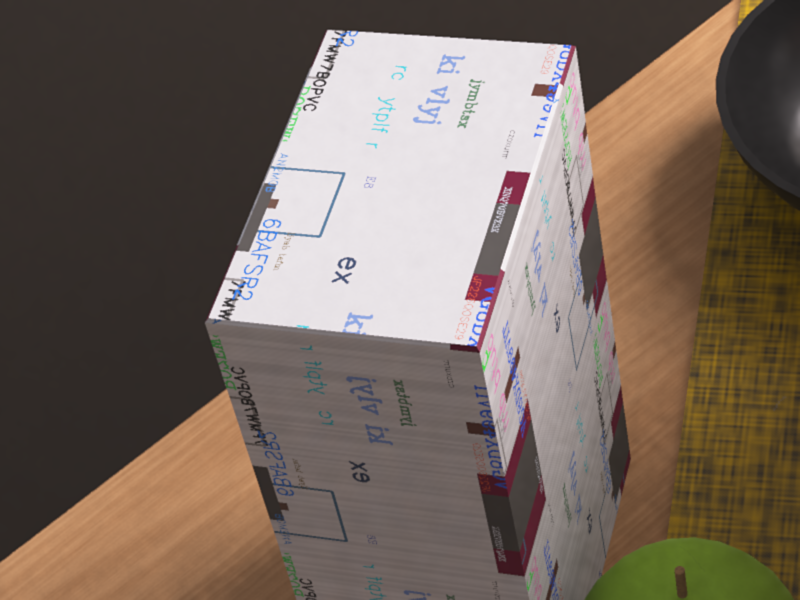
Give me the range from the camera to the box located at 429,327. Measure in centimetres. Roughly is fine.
50
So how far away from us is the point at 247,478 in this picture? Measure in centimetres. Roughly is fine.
69
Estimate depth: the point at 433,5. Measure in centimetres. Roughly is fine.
105
